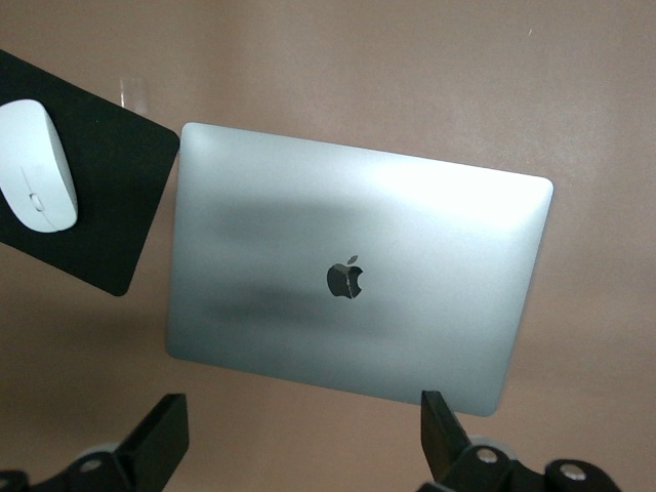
farthest of the point at (338, 439) and the point at (336, 133): point at (338, 439)
more distant: the point at (137, 372) or the point at (274, 134): point at (137, 372)
the point at (562, 286) distance from viewpoint (m): 0.332
